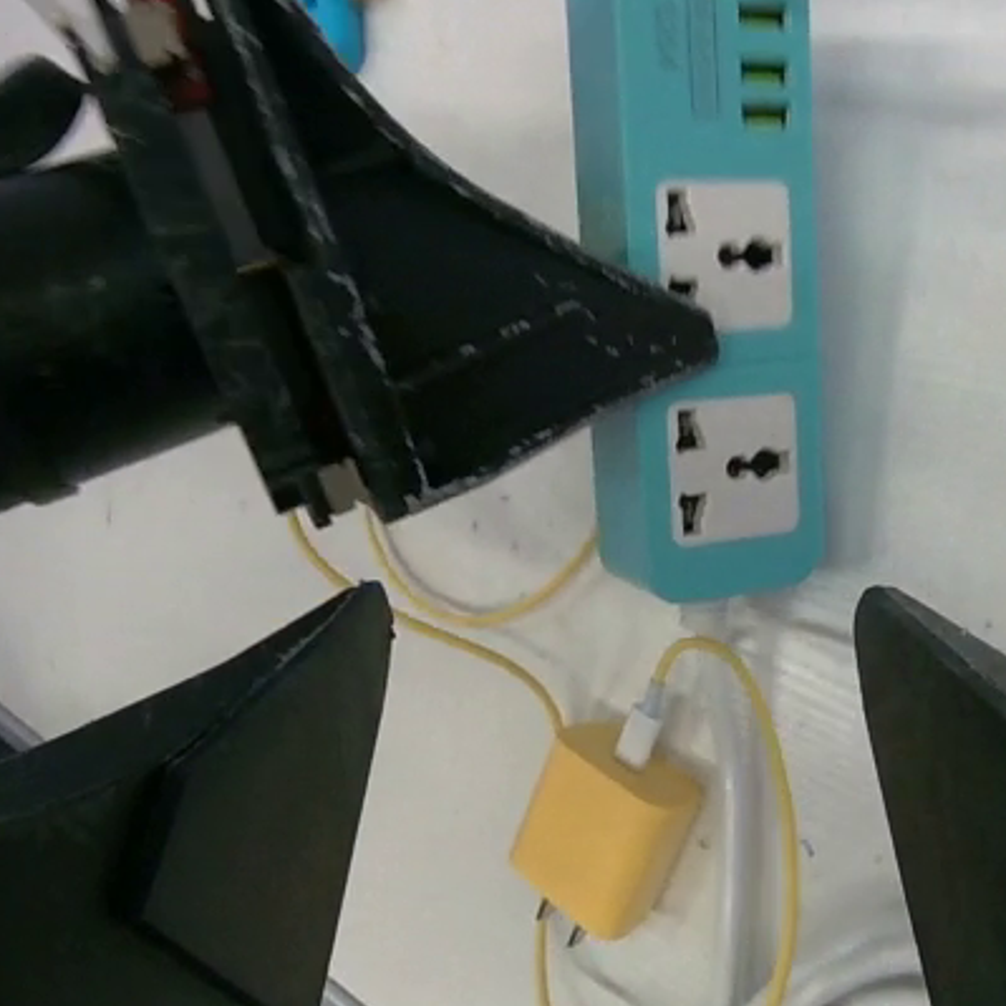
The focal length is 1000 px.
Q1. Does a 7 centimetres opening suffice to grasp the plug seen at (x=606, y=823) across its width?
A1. Yes.

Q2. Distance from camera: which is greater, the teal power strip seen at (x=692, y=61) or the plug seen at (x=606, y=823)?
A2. The plug.

